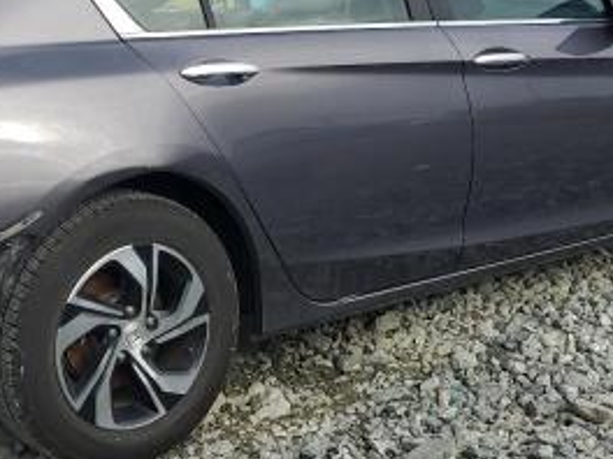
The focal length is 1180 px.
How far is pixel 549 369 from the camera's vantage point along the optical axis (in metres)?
3.90

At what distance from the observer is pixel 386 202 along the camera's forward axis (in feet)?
11.6

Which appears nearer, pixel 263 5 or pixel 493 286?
pixel 263 5

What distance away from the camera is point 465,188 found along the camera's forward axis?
3.76 meters

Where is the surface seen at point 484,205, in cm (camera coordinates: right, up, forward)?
(56, 8, 384)

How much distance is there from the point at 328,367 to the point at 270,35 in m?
1.16

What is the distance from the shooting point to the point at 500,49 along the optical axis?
12.7ft

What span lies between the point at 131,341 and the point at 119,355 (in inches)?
1.8

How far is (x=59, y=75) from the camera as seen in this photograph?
2856mm

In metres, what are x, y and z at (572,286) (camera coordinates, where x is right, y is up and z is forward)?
(1.01, -0.21, 4.69)

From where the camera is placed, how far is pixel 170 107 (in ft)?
9.92

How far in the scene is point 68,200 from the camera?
2.82 meters

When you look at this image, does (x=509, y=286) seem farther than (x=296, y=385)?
Yes

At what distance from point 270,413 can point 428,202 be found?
797mm

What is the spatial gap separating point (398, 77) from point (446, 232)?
0.53m

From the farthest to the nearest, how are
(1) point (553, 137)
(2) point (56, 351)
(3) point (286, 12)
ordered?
(1) point (553, 137) → (3) point (286, 12) → (2) point (56, 351)

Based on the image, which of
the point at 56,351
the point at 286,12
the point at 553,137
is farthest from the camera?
the point at 553,137

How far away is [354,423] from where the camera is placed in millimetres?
3506

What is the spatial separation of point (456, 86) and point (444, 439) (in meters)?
1.07

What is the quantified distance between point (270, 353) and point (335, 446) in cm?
67

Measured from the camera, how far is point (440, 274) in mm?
3803

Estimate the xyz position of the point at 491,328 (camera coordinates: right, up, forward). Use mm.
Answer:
(633, -339, 4229)

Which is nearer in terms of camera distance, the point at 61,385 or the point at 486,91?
the point at 61,385
